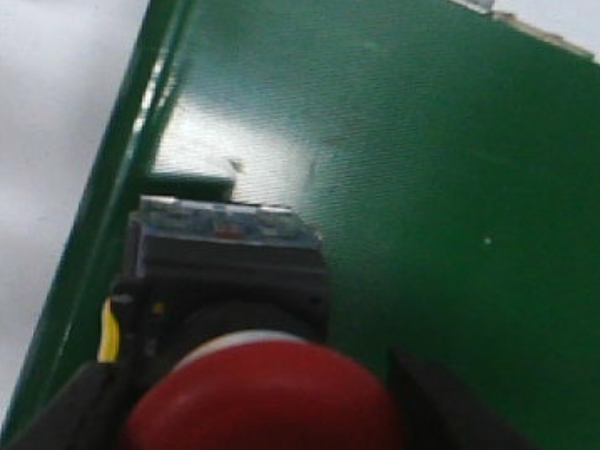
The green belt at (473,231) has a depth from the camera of 22.1 centimetres.
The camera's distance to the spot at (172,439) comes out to 9.8 centimetres.
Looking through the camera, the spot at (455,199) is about 21.8 centimetres away.
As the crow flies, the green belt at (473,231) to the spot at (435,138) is 2.7 centimetres.
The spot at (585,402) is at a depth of 23.7 centimetres.
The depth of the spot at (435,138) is 21.4 centimetres.
